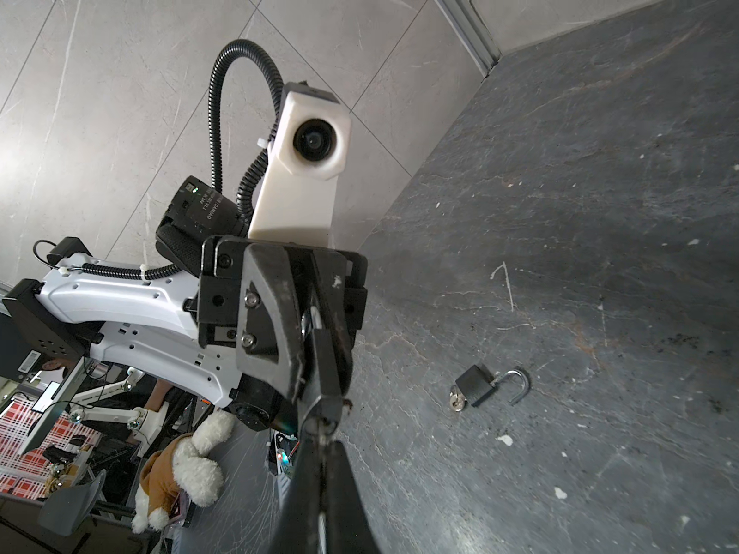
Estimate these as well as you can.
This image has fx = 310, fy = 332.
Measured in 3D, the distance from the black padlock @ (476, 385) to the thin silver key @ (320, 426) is 10.9 inches.
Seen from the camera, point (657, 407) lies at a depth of 10.2 inches.
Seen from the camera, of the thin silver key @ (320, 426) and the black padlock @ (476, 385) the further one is the black padlock.
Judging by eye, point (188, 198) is 8.7 inches from the camera.
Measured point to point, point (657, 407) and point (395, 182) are 24.8 inches apart.
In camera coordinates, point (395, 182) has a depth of 31.0 inches.
